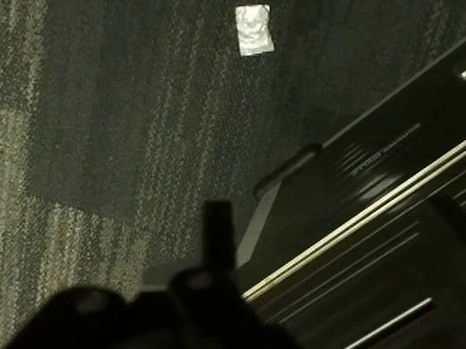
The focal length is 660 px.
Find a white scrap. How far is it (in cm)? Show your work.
Location: (254, 30)
Edge pixels: (251, 5), (257, 54)
Span in pixels = sqrt((257 - 251)^2 + (54 - 5)^2) = 49 px
Physical span ≈ 6.5 cm
Depth = focal length * physical span / span in pixels = 660 * 6.5 / 49 = 87.6 cm
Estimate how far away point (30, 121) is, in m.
1.015
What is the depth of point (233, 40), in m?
0.908
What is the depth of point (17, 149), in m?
1.036
